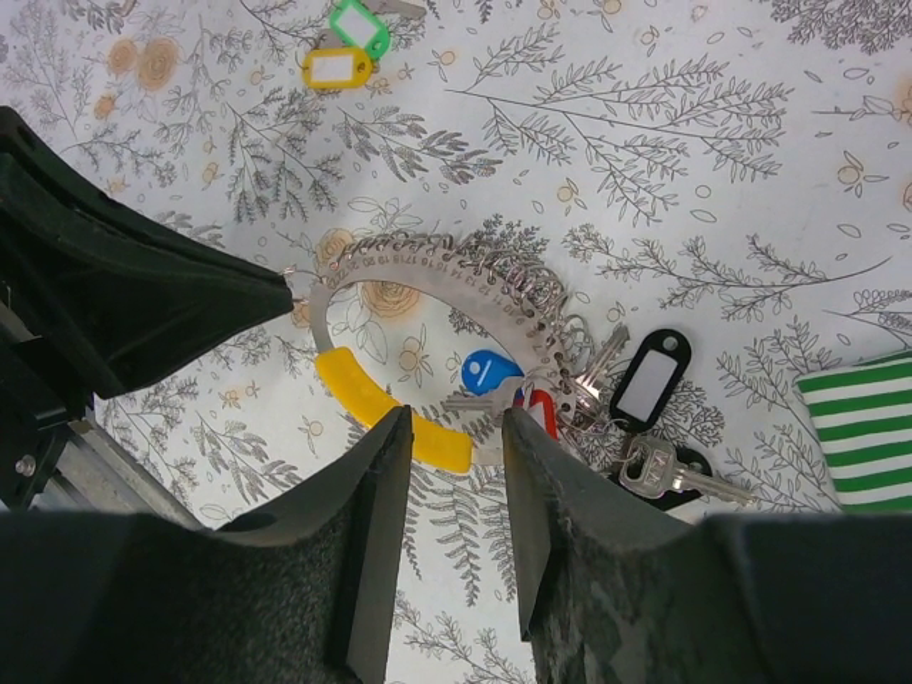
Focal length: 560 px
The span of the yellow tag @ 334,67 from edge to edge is 0.02 m.
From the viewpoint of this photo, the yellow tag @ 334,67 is 0.33 m away.
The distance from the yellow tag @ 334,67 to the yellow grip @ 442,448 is 0.24 m.
